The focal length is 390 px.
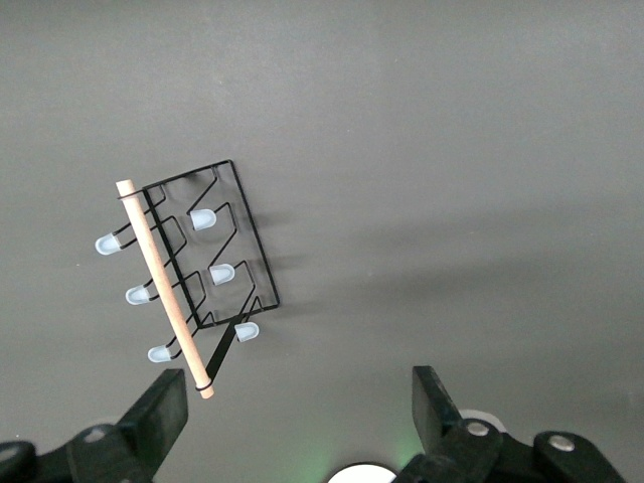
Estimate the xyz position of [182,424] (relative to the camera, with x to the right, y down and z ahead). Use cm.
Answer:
(-5.5, 6.8, 14.8)

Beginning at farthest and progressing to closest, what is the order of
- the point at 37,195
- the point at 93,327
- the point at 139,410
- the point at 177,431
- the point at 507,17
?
the point at 93,327, the point at 37,195, the point at 507,17, the point at 177,431, the point at 139,410

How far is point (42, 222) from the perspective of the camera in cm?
56.2

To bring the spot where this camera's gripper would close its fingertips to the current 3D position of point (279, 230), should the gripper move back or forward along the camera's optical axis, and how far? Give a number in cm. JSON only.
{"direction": "forward", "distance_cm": 39.7}

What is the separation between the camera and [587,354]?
0.606 meters

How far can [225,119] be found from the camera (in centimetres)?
52.1

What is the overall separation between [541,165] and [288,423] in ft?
1.816

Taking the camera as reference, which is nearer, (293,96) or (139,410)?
(139,410)

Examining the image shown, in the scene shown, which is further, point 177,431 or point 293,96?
point 293,96

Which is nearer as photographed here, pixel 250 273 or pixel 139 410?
pixel 139 410

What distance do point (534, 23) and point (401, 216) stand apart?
11.52 inches

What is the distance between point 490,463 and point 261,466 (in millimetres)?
681

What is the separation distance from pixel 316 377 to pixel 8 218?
1.689ft

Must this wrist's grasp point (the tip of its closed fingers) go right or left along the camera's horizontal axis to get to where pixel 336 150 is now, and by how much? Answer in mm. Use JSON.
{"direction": "right", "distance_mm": 26}

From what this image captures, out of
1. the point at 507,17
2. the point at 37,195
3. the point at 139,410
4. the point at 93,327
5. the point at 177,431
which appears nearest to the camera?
the point at 139,410

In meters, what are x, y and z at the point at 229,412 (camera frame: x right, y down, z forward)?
(-0.157, 0.275, 0.642)

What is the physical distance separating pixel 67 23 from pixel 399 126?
1.464ft

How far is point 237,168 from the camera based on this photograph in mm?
538

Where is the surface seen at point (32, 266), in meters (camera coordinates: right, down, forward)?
(-0.439, 0.030, 0.580)

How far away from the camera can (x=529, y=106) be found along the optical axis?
1.681 ft

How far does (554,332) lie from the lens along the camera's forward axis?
59.7cm

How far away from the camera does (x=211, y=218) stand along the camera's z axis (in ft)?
1.336

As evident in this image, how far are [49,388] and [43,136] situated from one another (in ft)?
1.328

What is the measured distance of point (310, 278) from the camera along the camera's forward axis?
579 millimetres

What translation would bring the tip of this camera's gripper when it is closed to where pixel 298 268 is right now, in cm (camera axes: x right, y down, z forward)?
(-2.9, -2.9, 41.1)

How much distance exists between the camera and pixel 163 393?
130 millimetres

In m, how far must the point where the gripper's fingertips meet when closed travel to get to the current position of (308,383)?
0.489
